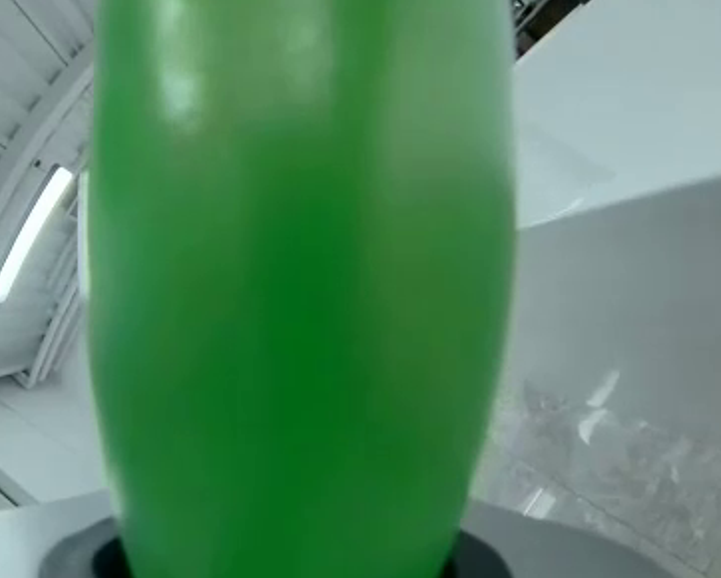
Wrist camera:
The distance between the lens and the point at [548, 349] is 61.8 cm.
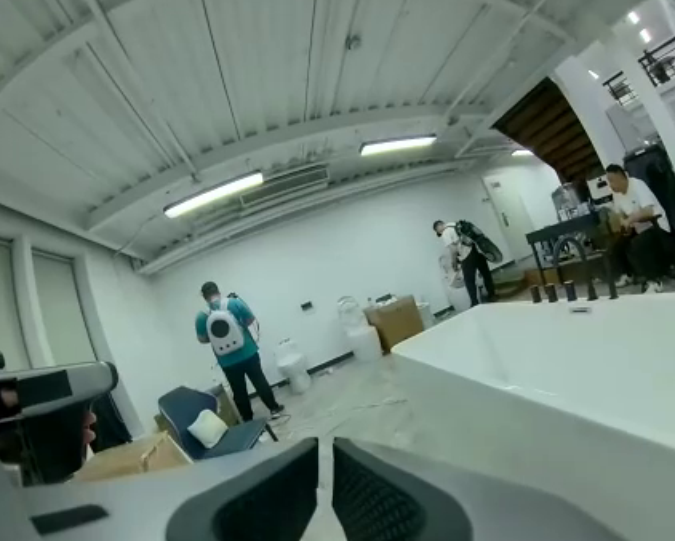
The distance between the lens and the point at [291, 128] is 260.1 cm.
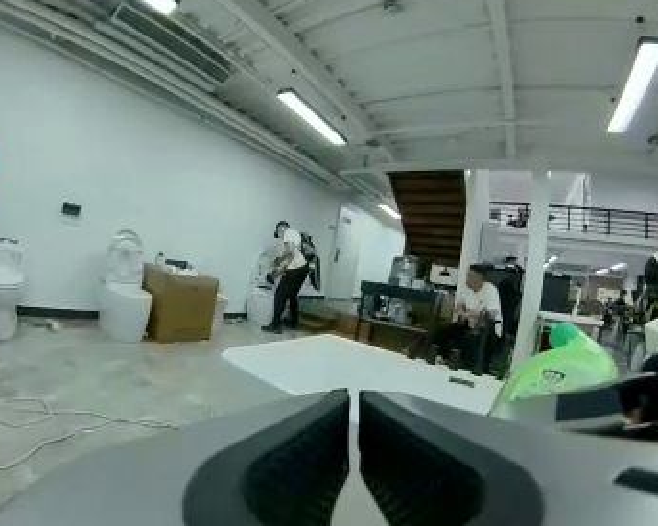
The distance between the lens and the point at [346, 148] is 447.6 cm.
